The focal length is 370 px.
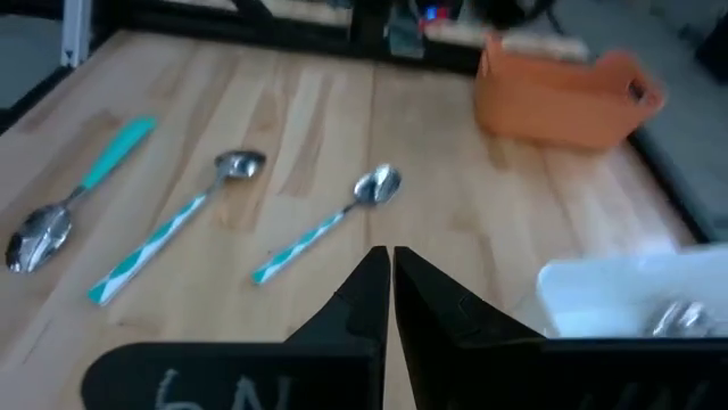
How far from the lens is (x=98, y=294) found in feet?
0.871

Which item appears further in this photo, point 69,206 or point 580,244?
point 580,244

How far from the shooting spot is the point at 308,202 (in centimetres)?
35.8

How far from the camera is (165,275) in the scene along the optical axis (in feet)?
0.955

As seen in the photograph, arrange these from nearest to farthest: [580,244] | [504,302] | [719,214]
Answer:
[504,302]
[580,244]
[719,214]

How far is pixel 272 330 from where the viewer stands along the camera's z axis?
273 millimetres

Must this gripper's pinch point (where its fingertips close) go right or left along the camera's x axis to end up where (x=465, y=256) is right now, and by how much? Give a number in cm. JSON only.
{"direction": "right", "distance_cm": 8.4}

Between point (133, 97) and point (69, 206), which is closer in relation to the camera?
point (69, 206)

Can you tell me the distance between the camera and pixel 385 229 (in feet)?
1.143

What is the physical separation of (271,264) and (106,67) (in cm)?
37.2

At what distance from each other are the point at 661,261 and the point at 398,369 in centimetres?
20.6

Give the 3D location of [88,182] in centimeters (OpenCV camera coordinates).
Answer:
(-25.2, -1.7, 33.6)

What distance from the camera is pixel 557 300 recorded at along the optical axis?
0.284 m

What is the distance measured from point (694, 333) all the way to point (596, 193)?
173 mm

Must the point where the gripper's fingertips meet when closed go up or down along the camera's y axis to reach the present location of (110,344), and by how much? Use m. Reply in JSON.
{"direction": "down", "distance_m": 0.080}

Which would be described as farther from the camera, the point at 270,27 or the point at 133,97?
the point at 270,27

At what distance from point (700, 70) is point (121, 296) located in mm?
3766

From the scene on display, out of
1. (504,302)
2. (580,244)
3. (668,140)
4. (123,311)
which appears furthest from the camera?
(668,140)

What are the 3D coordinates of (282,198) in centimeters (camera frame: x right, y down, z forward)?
(-7.7, -0.3, 35.7)

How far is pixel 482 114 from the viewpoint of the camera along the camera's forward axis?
1.524ft

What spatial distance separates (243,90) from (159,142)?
129 mm

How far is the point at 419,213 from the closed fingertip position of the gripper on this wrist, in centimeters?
26.2

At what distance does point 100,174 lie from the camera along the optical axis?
0.342 metres

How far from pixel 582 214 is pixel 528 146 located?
0.111m

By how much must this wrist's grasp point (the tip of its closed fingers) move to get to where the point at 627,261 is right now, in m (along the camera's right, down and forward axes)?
(0.175, 0.023, 0.147)

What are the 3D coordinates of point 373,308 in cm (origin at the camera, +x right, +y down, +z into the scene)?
(0.2, 2.0, 6.8)

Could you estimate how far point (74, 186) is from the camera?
0.336 metres
